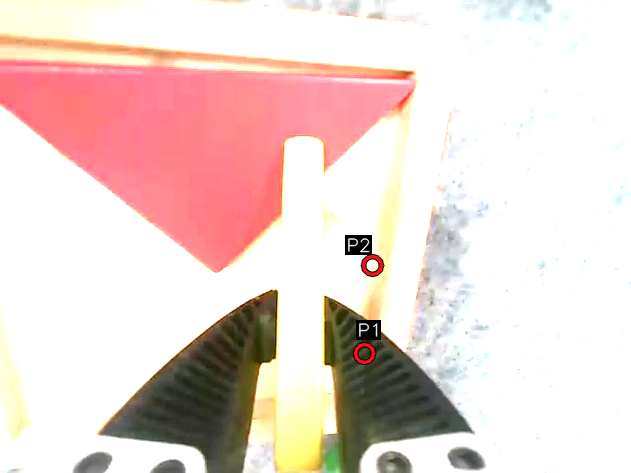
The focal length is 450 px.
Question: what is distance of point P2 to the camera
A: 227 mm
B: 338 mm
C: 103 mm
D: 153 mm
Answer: D

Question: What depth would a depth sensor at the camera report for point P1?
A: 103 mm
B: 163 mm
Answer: A

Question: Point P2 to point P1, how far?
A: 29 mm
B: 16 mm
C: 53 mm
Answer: C

